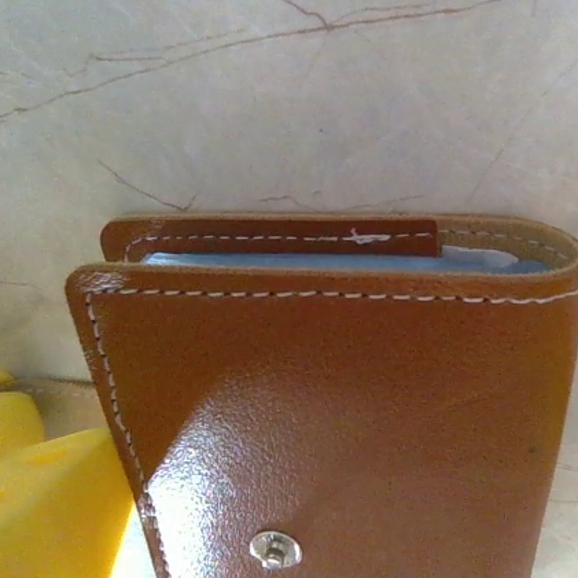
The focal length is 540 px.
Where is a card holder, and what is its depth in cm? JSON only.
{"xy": [348, 427], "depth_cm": 8.1}
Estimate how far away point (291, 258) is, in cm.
8.6
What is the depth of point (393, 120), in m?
0.081
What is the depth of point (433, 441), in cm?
8.1
